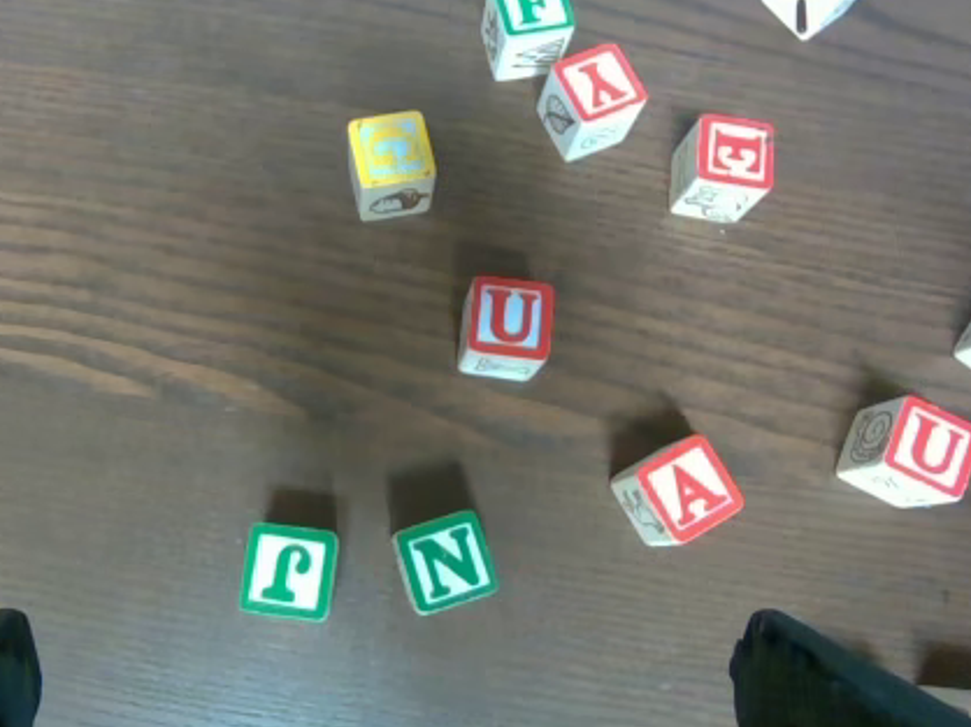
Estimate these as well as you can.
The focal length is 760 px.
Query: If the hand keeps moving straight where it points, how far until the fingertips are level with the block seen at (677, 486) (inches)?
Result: ~6.0 inches.
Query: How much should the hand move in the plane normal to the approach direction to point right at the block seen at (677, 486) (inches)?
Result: Right by 4.2 inches; down by 3.0 inches.
